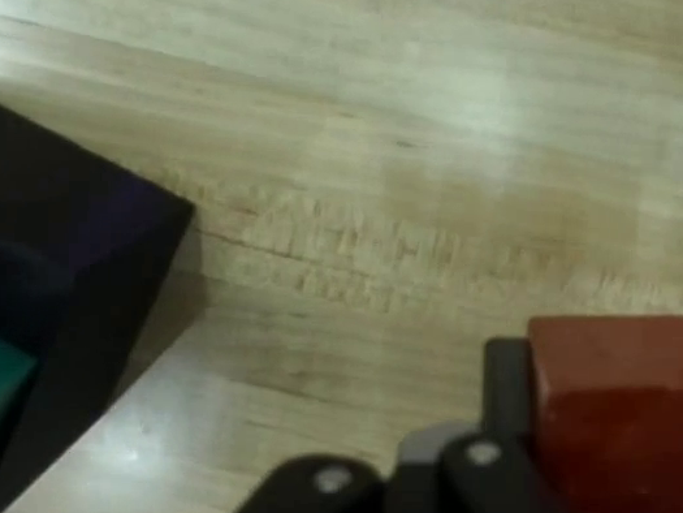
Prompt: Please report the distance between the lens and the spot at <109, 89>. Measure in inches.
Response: 9.8 in

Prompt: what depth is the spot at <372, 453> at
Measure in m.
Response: 0.256 m

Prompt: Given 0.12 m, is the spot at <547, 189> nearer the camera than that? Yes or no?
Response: no

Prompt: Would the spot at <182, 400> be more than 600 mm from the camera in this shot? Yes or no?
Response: no

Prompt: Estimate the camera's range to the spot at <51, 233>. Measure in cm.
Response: 19.7 cm

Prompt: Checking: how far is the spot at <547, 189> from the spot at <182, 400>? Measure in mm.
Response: 112 mm

